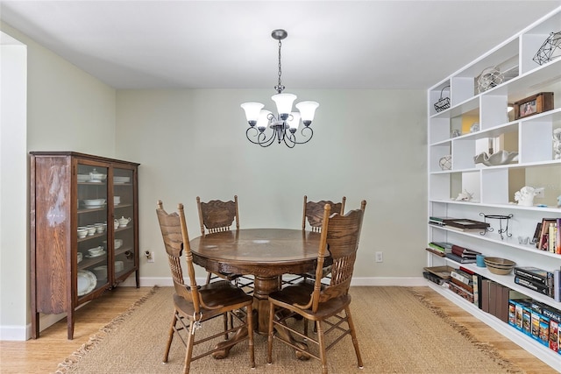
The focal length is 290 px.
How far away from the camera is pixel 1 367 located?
192 centimetres

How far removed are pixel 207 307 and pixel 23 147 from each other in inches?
75.9

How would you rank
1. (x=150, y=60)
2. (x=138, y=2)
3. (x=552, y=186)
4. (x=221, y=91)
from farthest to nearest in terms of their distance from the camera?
(x=221, y=91)
(x=150, y=60)
(x=552, y=186)
(x=138, y=2)

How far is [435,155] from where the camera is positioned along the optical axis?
3.45 m

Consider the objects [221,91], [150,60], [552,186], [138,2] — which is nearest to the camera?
[138,2]

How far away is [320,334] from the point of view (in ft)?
5.49

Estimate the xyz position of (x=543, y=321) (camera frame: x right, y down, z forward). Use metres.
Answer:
(1.83, 0.94, 2.03)

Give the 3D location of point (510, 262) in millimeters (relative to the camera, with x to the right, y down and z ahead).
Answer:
(1990, 652, 2516)

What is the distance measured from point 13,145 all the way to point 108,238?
1082 millimetres

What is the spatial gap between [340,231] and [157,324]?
1.87 m

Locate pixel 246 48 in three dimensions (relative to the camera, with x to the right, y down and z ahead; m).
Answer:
(-0.28, -1.14, 2.39)

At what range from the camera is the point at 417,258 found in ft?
11.5

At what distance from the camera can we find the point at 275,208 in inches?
136

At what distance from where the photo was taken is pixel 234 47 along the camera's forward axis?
2381 mm

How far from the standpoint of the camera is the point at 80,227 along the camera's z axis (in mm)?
2473

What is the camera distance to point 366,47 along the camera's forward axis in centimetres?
238

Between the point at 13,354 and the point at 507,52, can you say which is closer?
the point at 13,354

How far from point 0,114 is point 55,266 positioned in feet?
4.07

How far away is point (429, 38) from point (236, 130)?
213 centimetres

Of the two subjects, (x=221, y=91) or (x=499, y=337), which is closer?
(x=499, y=337)

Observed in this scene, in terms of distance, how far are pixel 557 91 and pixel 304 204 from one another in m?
2.18

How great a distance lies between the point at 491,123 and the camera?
2.57 m

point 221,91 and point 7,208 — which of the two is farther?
point 221,91
